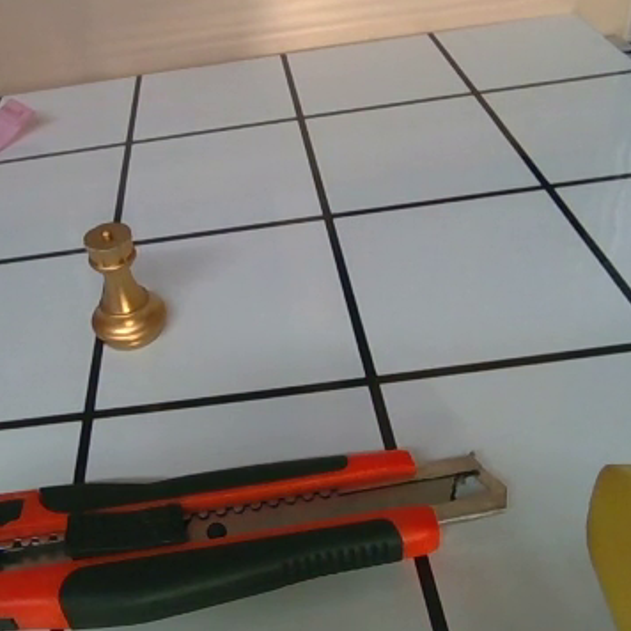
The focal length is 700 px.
State the lateral offset of the utility knife at pixel (188, 537) with respect to the gripper tips. Use inches.
=> 0.5 in left
find the forward offset of the utility knife at pixel (188, 537) from the fingertips along the approach axis
Use inches.
=> 2.6 in
Along the gripper's own up/down axis, how far is the utility knife at pixel (188, 537) from the gripper's pointing line (inches)?
=> 3.2 in down
